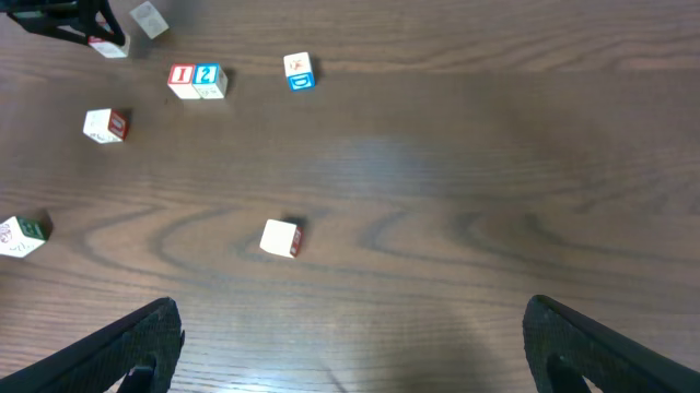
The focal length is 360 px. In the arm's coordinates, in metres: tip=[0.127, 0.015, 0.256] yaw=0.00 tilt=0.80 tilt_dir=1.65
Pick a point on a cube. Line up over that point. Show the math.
Cube: at (280, 241)
Going straight down, the gripper lands at: (371, 329)
Gap right in the picture: about -0.087 m
Gap up in the picture: about 0.081 m
Picture right, in the arm's axes = (cos(yaw), sin(yaw)) = (cos(0.00), sin(0.00)) = (1.000, 0.000)
Picture up, in the arm's axes = (-sin(yaw), cos(yaw)) = (0.000, 1.000)
Move = gap right * picture right + gap up * picture up = -0.087 * (1.000, 0.000) + 0.081 * (0.000, 1.000) = (-0.087, 0.081) m
Target = tip + move = (0.127, 0.015) + (-0.087, 0.081) = (0.040, 0.096) m
Distance to move = sqrt((-0.087)^2 + 0.081^2) = 0.119 m
Lined up before moving (within 0.02 m)? 0.119 >= 0.02, so no
